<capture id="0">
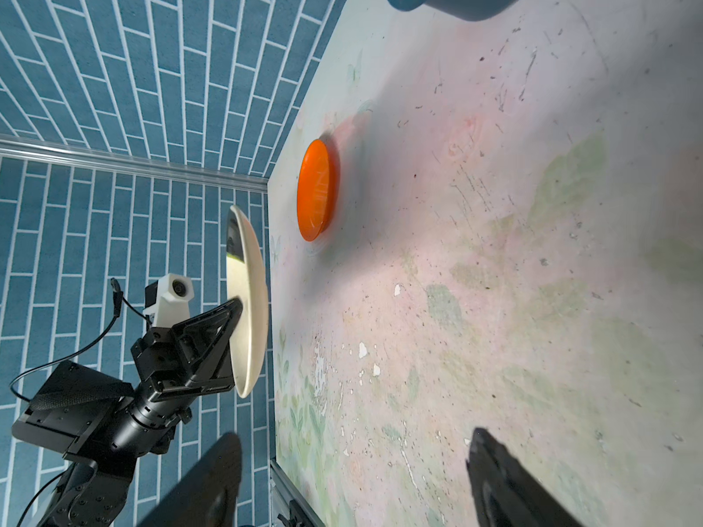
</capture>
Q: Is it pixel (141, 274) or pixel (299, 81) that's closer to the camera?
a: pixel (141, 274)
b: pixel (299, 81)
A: b: pixel (299, 81)
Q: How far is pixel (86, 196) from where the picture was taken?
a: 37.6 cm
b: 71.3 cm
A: b: 71.3 cm
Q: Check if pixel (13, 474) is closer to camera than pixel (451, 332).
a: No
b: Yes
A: a: No
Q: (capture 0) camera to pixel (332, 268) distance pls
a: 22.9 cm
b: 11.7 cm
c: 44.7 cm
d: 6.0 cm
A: c: 44.7 cm
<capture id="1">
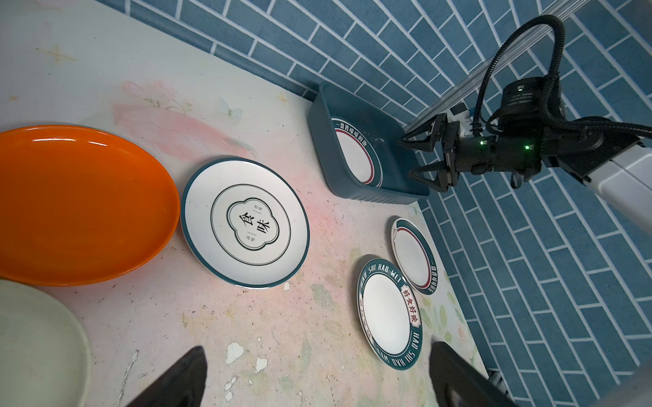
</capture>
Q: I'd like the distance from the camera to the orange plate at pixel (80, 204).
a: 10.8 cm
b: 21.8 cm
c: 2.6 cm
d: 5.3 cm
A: b: 21.8 cm
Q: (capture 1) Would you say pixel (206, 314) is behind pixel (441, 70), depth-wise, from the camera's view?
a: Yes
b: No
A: b: No
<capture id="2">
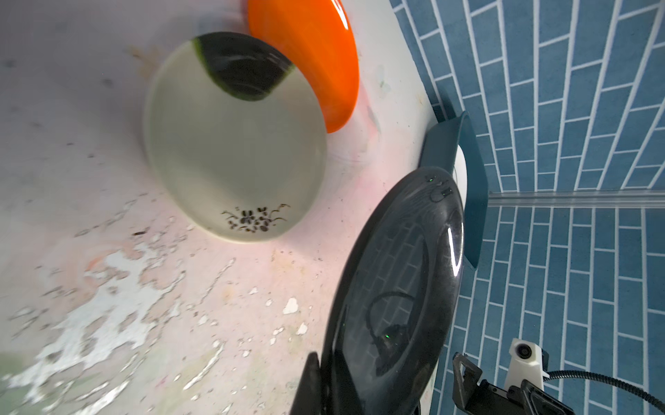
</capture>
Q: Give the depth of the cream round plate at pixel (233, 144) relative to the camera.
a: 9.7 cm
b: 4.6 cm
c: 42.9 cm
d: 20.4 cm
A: d: 20.4 cm
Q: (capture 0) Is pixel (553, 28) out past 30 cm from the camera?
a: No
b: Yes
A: a: No
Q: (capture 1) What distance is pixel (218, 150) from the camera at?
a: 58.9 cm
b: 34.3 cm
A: b: 34.3 cm
